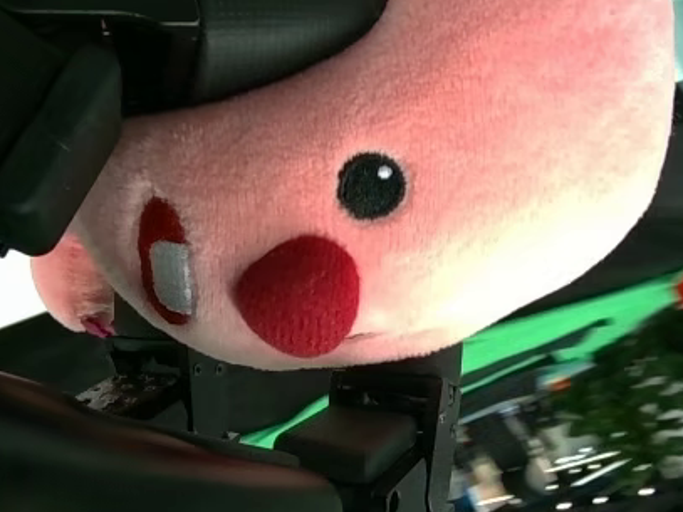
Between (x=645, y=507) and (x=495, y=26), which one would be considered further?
(x=645, y=507)

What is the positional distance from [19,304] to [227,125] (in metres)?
0.412

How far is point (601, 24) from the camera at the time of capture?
3.50 inches

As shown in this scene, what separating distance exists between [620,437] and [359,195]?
135.74 inches

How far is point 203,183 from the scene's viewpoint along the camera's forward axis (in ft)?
0.277

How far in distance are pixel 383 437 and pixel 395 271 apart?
0.041m

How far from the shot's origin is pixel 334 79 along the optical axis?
0.085 metres

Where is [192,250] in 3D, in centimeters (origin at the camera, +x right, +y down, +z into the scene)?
(-1.9, -0.1, 8.5)

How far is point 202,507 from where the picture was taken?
67 millimetres

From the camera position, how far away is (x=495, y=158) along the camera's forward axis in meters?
0.087

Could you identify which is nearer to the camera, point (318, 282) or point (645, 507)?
point (318, 282)

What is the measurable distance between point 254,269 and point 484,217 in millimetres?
31

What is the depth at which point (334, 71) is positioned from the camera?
8.6 centimetres

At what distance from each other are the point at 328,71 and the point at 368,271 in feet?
0.084

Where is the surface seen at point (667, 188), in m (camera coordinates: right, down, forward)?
(0.452, -0.093, 0.915)

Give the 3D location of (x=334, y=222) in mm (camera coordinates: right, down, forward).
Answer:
(-1, -4, 85)

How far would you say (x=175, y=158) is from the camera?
0.085m

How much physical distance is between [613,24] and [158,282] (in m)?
0.069

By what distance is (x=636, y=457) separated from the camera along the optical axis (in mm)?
3070

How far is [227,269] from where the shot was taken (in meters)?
0.086
